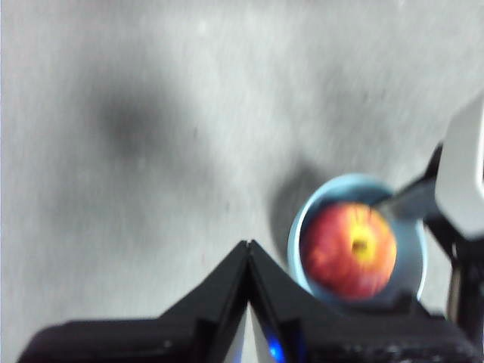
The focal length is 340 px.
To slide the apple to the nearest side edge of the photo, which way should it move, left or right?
right
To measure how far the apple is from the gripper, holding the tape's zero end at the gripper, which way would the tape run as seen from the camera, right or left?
right
